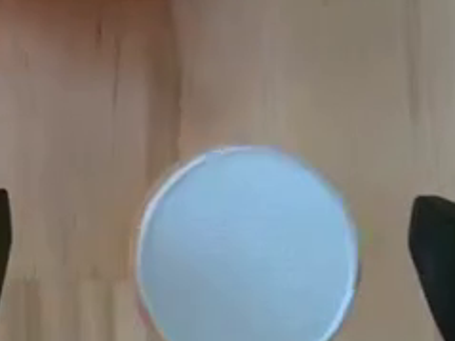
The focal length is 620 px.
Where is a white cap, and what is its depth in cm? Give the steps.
Position in the image: (246, 261)
Edge pixels: (136, 263), (358, 263)
Apparent span = 358 - 136 = 222 px
Real span ≈ 4.4 cm
Distance = focal length * real span / apparent span = 620 * 4.4 / 222 = 12.3 cm
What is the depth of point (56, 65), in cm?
18.6
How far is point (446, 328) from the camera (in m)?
0.097
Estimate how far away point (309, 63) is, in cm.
19.7
